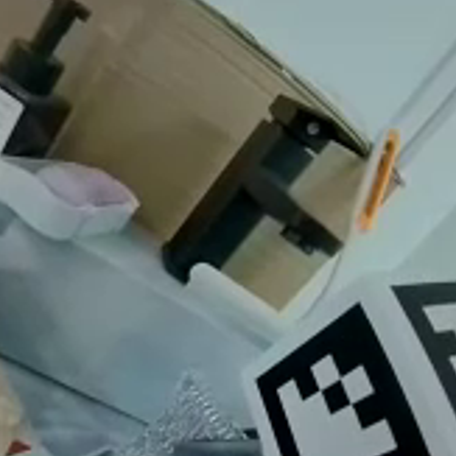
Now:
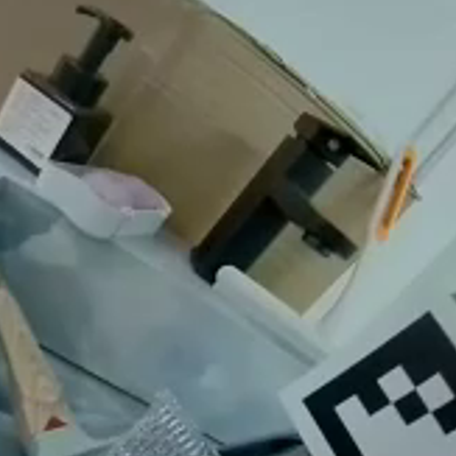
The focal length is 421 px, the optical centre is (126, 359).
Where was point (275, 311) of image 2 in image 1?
[251, 309]
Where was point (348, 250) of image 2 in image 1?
[330, 243]
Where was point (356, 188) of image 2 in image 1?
[337, 175]
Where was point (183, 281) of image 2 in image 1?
[152, 281]
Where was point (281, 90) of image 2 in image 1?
[254, 72]
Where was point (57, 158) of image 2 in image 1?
[9, 152]
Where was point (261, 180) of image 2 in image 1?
[235, 169]
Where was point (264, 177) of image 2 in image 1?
[238, 165]
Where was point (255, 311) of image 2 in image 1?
[231, 310]
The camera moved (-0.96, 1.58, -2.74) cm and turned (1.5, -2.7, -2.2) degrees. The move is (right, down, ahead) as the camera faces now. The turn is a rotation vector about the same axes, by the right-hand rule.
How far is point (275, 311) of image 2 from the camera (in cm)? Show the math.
Same point in image 1: (251, 309)
Lens distortion: too large to triangulate
Estimated depth ≈ 37.9 cm
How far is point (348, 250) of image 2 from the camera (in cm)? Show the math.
Same point in image 1: (330, 243)
Lens distortion: too large to triangulate
Estimated depth ≈ 25.2 cm
